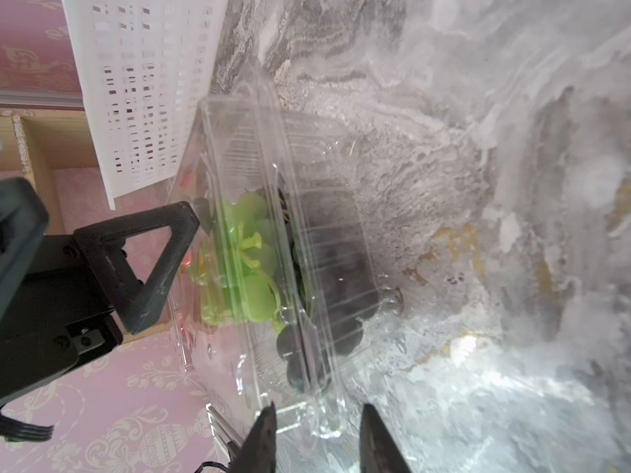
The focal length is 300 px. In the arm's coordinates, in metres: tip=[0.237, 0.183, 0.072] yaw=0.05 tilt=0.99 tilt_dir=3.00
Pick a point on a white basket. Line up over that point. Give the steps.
White basket: pixel (143, 38)
Spot straight below the gripper: (438, 353)
Offset right in the picture ≈ -0.200 m
Offset up in the picture ≈ 0.147 m
Picture right, in the arm's axes = (cos(yaw), sin(yaw)) = (cos(0.05), sin(0.05)) = (0.999, 0.050)
Picture up, in the arm's axes = (-sin(yaw), cos(yaw)) = (-0.050, 0.999)
Move = offset right · picture right + offset up · picture up = -0.200 · (0.999, 0.050) + 0.147 · (-0.050, 0.999) = (-0.207, 0.137) m
Target = tip + move = (0.237, 0.183) + (-0.207, 0.137) = (0.030, 0.320) m
Length of the move = √((-0.207)² + 0.137²) = 0.248 m
Lined up before moving (within 0.02 m)? 0.248 ≥ 0.02, so no
